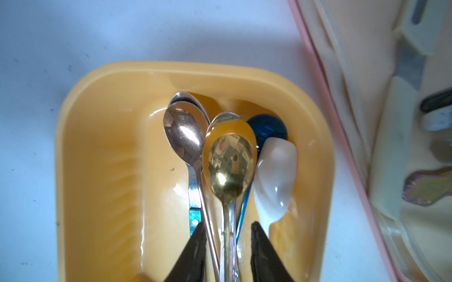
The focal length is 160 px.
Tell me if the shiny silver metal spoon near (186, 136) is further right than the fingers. no
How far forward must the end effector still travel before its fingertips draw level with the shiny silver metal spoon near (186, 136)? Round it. 0.04 metres
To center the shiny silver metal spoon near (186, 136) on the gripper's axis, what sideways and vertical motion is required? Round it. left by 0.03 metres and up by 0.04 metres
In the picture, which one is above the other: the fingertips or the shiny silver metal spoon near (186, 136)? the shiny silver metal spoon near (186, 136)
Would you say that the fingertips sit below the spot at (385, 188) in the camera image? yes
